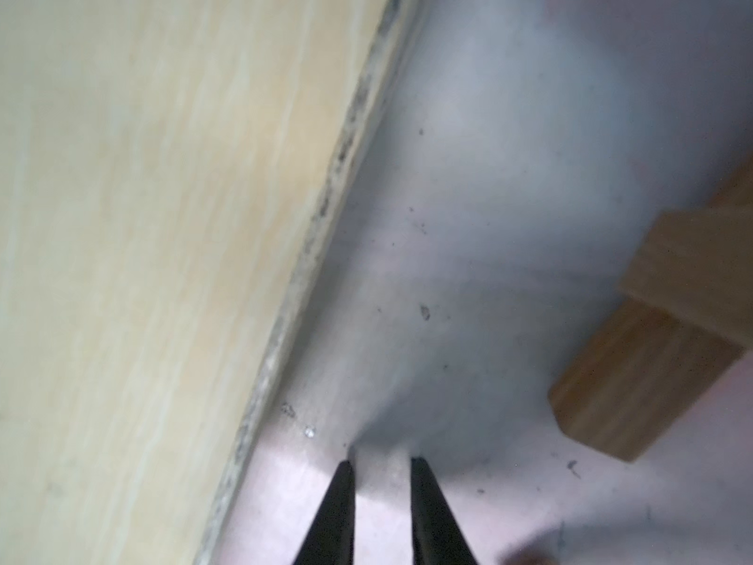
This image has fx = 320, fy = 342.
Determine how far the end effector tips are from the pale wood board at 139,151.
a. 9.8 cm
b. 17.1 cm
a

